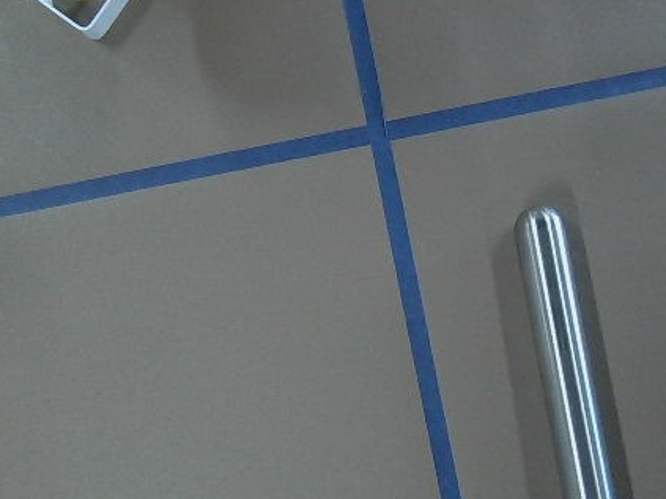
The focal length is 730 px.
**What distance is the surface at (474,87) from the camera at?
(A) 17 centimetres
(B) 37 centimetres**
B

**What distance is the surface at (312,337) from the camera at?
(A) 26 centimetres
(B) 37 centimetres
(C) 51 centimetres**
B

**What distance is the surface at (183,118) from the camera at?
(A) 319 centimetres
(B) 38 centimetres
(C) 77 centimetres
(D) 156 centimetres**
B

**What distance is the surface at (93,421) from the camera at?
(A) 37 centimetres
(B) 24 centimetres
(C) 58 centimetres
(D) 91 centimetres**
A

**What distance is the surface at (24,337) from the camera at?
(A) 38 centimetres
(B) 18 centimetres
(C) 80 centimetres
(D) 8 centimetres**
A

